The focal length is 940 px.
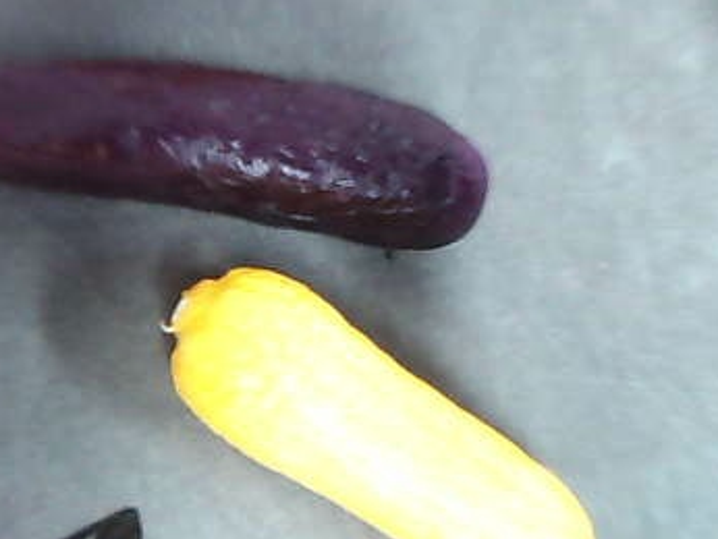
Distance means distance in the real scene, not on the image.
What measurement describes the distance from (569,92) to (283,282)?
0.478 ft

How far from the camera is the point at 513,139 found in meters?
0.32

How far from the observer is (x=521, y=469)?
247mm

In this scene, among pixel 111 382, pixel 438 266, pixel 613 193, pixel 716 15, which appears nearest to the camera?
pixel 111 382

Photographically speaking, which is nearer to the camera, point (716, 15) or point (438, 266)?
point (438, 266)

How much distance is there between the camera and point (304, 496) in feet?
0.86

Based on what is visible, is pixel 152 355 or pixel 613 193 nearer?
pixel 152 355

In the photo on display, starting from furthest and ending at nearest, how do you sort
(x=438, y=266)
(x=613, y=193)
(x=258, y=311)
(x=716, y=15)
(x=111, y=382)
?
(x=716, y=15) → (x=613, y=193) → (x=438, y=266) → (x=111, y=382) → (x=258, y=311)

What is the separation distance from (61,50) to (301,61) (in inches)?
2.70

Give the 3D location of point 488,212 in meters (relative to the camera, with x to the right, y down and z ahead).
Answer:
(0.043, -0.019, 0.309)

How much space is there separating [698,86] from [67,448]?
0.840 ft

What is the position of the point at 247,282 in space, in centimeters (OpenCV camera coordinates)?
(-2.7, 0.4, 23.9)

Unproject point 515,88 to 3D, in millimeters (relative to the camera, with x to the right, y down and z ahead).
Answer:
(54, -62, 326)

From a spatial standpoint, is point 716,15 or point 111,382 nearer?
point 111,382

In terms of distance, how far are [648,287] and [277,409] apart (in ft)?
0.51

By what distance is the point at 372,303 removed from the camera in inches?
11.26

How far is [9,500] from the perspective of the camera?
240 millimetres

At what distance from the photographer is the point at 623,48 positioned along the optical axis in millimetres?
346

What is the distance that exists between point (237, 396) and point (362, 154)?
7.4 cm

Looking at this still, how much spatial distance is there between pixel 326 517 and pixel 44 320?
0.300 ft

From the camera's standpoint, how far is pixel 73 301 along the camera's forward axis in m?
0.26

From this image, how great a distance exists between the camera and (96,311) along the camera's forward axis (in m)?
0.26

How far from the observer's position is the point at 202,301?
238 millimetres
